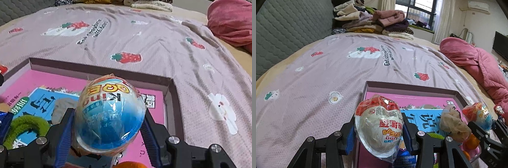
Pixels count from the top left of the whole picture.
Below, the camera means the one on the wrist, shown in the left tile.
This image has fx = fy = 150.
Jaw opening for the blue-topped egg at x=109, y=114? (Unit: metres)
That'd be about 0.046 m.
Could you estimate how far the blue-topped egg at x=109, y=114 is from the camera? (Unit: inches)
About 3.6 in from the camera.
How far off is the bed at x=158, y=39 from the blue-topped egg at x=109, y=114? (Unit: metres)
It comes to 0.426 m.
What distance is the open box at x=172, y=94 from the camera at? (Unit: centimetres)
It's roughly 22.6 cm from the lens.
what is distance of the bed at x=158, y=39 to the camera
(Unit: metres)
Depth: 0.460 m.
